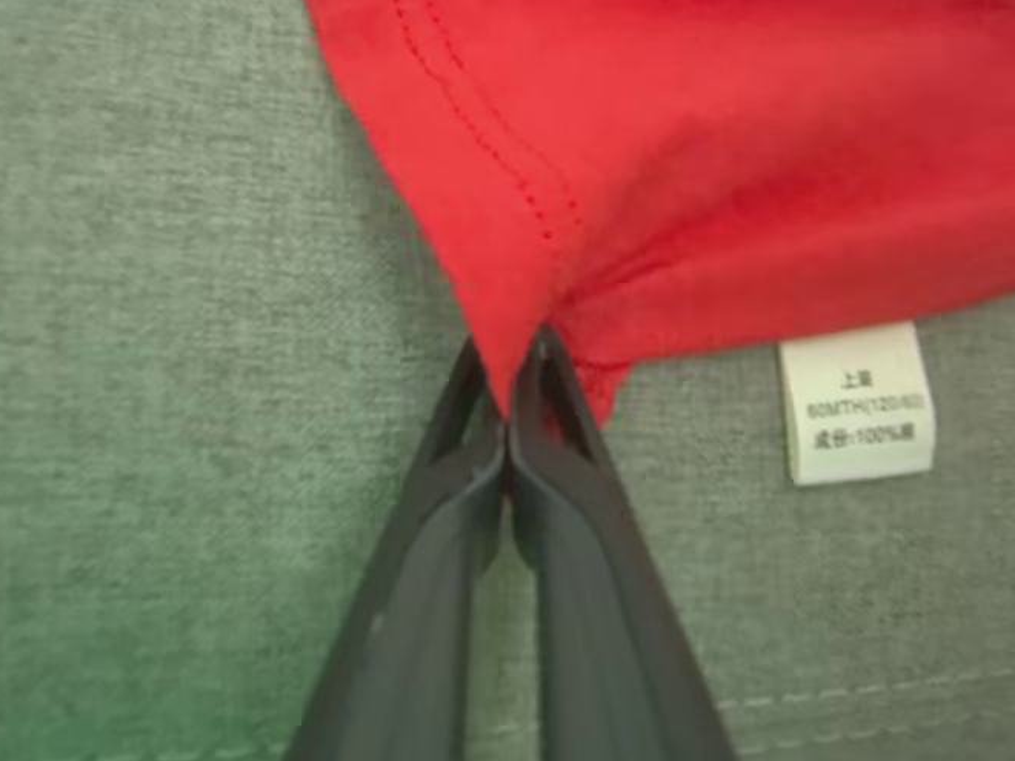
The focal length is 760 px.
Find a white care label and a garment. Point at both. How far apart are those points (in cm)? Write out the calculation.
White care label: pixel (857, 382), depth ≈ 11.5 cm
Garment: pixel (829, 28), depth ≈ 12.6 cm
Offset across the image ≈ 5.8 cm
Depth offset = 12.6 − 11.5 = 1.1 cm
Total distance = √(offset across the image² + depth offset²) = √(5.8² + 1.1²) = 5.9 cm
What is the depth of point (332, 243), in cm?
9.5
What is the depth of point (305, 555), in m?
0.087
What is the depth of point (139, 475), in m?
0.084
